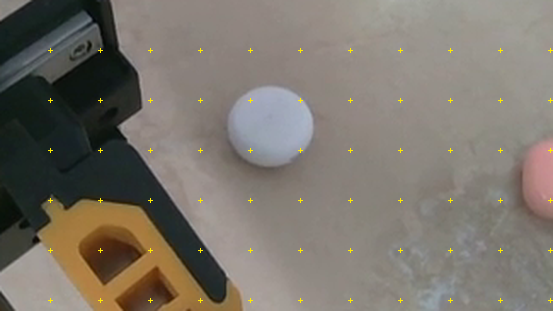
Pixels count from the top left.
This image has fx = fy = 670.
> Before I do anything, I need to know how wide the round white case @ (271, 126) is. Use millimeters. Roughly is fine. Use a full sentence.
To fit around the round white case @ (271, 126), the fingers should spread 50 millimeters.
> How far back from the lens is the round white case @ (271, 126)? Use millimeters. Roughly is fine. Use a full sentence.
Relative to the camera, the round white case @ (271, 126) sits at a depth of 387 millimeters.
